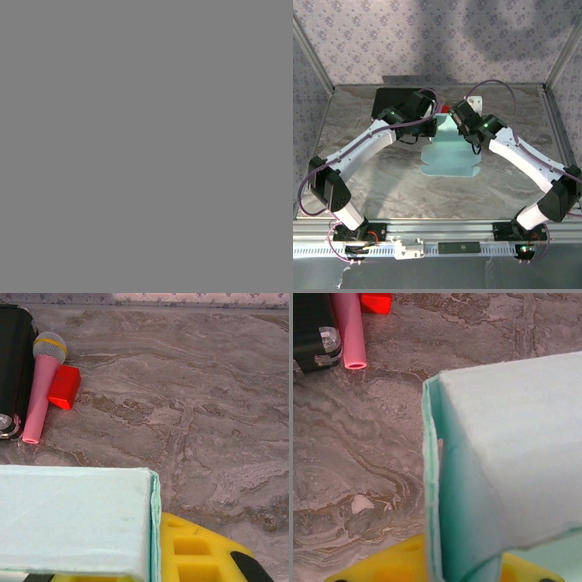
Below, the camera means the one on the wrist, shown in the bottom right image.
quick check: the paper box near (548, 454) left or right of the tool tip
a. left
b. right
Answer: b
